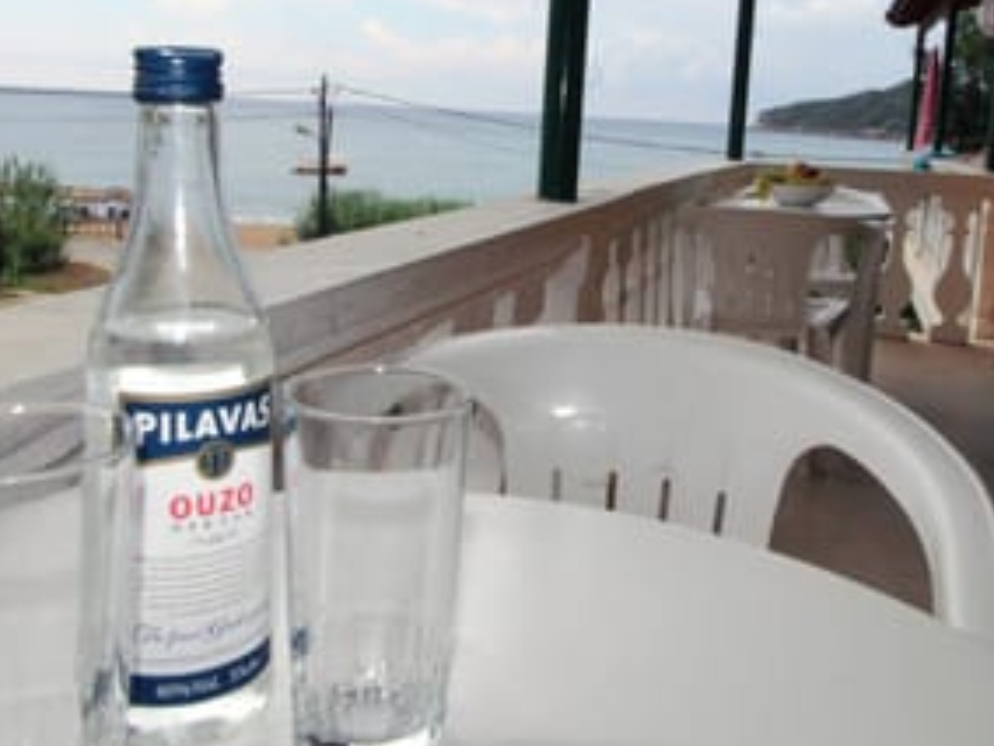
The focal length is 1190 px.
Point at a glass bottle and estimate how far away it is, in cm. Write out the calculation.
Location: (187, 415)
Edges: (173, 50), (201, 737)
Size in pixels = √((201 - 173)² + (737 - 50)²) = 688 px
Actual size ≈ 20.9 cm
Distance from the camera = focal length × actual size / size in pixels = 1190 × 20.9 / 688 = 36.1 cm
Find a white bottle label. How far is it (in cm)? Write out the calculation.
Location: (201, 541)
Edges: (194, 702), (208, 390)
Size in pixels = √((208 - 194)² + (702 - 390)²) = 312 px
Actual size ≈ 9.3 cm
Distance from the camera = focal length × actual size / size in pixels = 1190 × 9.3 / 312 = 35.5 cm
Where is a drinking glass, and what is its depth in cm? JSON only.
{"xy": [372, 562], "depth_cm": 39.2}
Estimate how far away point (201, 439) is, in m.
0.355
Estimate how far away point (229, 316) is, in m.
0.423
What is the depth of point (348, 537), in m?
0.388
